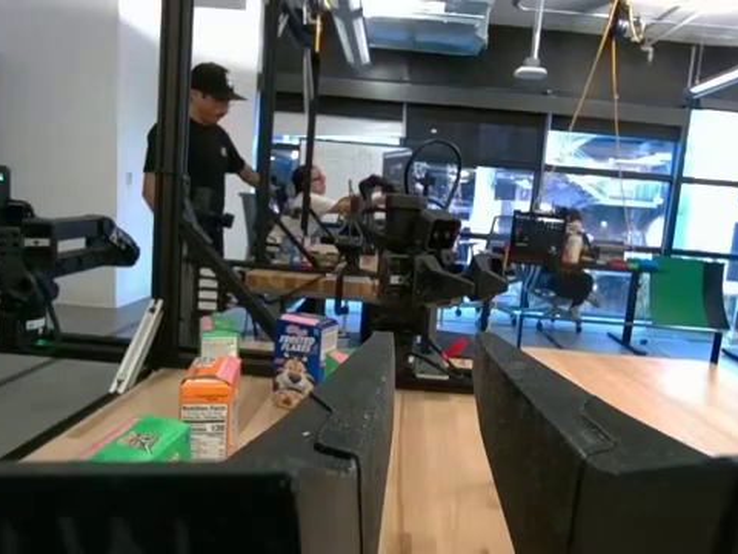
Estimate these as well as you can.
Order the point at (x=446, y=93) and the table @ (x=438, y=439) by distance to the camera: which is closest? table @ (x=438, y=439)
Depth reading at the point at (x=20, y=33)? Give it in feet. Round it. 12
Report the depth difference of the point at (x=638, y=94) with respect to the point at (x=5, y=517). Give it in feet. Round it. 14
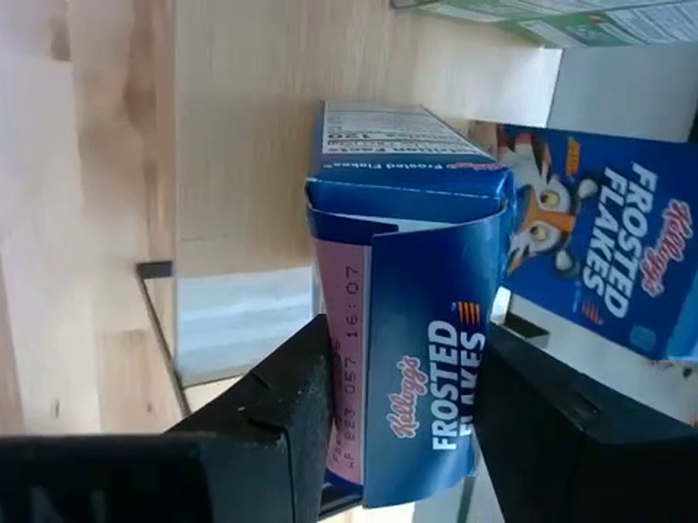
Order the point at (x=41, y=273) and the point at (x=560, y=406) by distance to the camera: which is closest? point at (x=560, y=406)
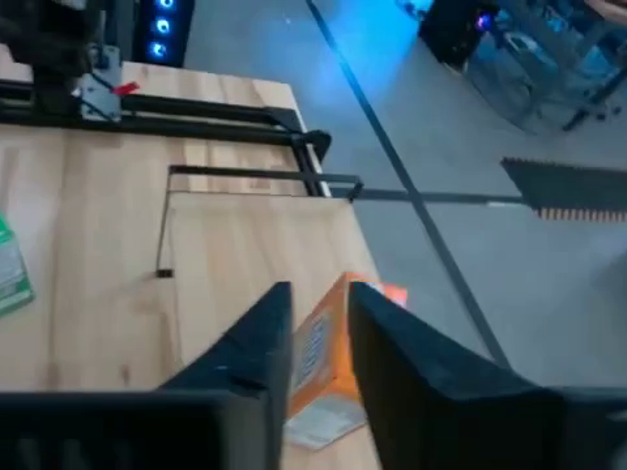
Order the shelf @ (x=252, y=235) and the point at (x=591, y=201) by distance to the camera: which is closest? shelf @ (x=252, y=235)
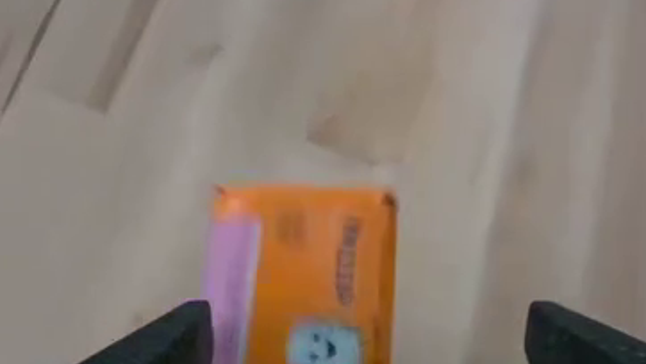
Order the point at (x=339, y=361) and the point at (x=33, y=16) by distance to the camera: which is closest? point at (x=339, y=361)
